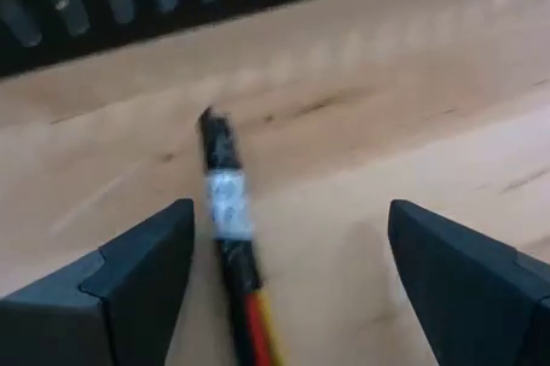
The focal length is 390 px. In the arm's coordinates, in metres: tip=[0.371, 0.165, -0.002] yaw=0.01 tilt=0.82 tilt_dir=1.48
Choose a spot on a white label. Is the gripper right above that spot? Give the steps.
White label: at (225, 184)
Going straight down, the gripper lands at: (282, 232)
Offset right in the image: about -0.018 m
Offset up in the image: about 0.012 m
Image right, in the arm's axes = (cos(yaw), sin(yaw)) = (cos(0.01), sin(0.01)) = (1.000, 0.010)
Image up, in the arm's axes = (-sin(yaw), cos(yaw)) = (-0.010, 1.000)
Move = offset right * image right + offset up * image up = -0.018 * (1.000, 0.010) + 0.012 * (-0.010, 1.000) = (-0.018, 0.012) m
New position = tip + move = (0.371, 0.165) + (-0.018, 0.012) = (0.353, 0.177) m
Length of the move = sqrt((-0.018)^2 + 0.012^2) = 0.022 m
Lined up (within 0.02 m)? 0.022 >= 0.02, so no
